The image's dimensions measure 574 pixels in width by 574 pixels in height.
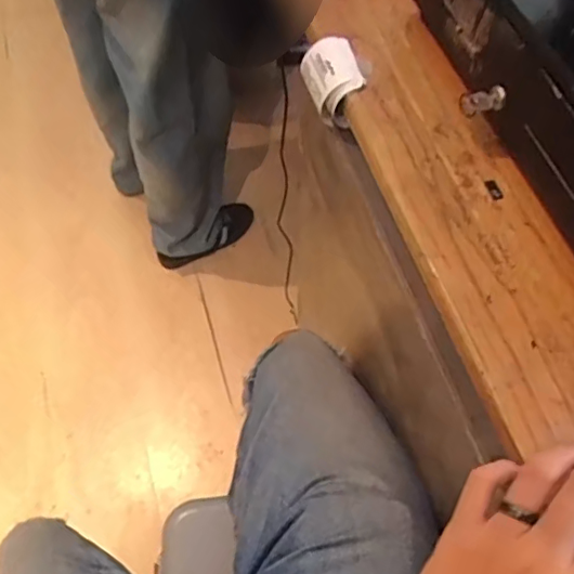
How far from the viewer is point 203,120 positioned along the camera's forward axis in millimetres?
1359

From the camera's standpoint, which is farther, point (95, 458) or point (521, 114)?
point (95, 458)

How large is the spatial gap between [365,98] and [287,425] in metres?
0.30

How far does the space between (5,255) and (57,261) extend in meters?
0.15

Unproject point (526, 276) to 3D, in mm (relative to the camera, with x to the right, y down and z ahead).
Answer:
(164, -7, 412)

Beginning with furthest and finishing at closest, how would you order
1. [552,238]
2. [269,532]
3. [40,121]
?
[40,121] → [269,532] → [552,238]

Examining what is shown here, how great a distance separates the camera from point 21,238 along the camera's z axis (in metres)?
1.55

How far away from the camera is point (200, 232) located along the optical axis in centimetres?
136.9

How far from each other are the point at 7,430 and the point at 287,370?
3.053 ft

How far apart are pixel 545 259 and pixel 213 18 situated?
108.4 centimetres

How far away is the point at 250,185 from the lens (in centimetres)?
160.3

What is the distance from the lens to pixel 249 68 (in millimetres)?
1369

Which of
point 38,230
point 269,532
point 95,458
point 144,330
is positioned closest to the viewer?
point 269,532

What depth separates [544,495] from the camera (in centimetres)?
30.3

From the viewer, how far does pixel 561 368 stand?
382 millimetres

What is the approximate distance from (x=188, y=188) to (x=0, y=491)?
2.382 ft

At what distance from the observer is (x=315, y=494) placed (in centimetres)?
49.4

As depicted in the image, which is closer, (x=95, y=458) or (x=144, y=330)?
(x=95, y=458)

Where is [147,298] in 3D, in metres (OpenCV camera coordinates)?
(-0.328, 0.027, 1.419)

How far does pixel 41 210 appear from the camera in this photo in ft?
5.23

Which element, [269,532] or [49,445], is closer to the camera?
[269,532]

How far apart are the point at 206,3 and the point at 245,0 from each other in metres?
0.15

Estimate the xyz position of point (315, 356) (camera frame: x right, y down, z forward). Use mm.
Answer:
(30, 73, 630)
